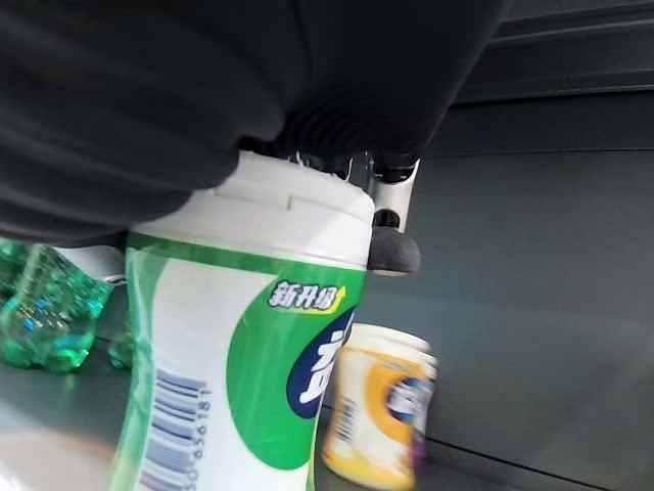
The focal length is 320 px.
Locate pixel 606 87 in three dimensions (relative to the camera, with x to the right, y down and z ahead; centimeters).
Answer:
(25.9, -15.3, 28.1)

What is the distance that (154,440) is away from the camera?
0.071m

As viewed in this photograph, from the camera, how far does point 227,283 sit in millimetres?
64

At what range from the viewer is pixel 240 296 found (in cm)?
6.4

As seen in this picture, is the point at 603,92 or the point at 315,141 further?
the point at 603,92

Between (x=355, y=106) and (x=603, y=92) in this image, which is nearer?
(x=355, y=106)

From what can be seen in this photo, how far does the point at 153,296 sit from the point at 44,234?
2.5 centimetres

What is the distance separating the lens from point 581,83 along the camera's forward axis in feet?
0.947

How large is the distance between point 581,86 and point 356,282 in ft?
1.163

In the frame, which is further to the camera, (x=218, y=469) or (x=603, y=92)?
(x=603, y=92)

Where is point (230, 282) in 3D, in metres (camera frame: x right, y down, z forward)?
(-0.016, 0.004, 0.064)

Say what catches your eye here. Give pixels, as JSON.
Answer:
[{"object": "green jar", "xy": [240, 349]}]

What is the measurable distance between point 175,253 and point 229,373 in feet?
0.088

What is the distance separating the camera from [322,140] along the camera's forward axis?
0.254ft

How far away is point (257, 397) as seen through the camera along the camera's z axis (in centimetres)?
6.8

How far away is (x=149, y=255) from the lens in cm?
6.7

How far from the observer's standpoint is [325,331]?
0.075 metres

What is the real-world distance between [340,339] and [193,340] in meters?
0.035
